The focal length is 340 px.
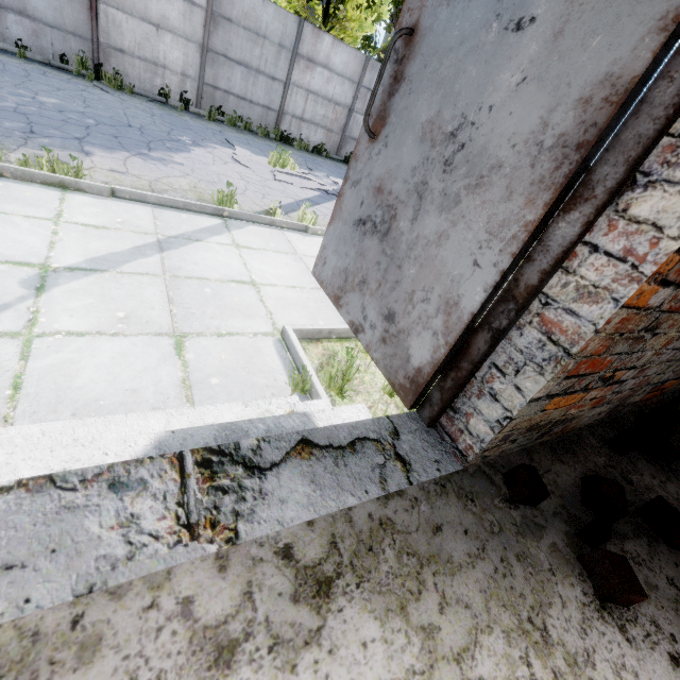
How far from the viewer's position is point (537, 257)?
1079mm

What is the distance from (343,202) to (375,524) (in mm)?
1610

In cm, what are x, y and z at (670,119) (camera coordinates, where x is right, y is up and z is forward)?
(79, 53, 82)

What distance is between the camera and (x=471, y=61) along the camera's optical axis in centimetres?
123

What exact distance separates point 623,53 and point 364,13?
18992 millimetres

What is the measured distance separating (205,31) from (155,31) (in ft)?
4.78

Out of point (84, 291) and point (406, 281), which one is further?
point (84, 291)

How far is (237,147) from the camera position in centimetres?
959

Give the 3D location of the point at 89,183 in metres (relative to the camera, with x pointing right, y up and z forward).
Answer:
(-3.31, 2.08, 4.50)

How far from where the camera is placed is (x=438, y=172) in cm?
136

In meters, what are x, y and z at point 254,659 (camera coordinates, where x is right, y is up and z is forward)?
(-0.18, -0.67, 0.71)

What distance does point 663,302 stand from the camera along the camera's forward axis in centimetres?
106

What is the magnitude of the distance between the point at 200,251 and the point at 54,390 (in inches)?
103

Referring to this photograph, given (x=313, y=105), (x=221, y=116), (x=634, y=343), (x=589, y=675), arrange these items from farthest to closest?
1. (x=313, y=105)
2. (x=221, y=116)
3. (x=634, y=343)
4. (x=589, y=675)

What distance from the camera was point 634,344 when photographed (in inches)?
48.9

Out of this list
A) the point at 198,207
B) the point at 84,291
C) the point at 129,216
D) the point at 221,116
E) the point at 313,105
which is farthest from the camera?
the point at 313,105

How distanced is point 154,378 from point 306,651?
2.35 m

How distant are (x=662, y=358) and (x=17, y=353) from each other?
153 inches

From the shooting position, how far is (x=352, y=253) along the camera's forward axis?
1860mm

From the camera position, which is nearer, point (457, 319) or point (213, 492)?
point (213, 492)

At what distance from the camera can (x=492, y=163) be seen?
116 centimetres

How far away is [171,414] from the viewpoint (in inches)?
82.8

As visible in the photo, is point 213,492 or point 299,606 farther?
point 213,492
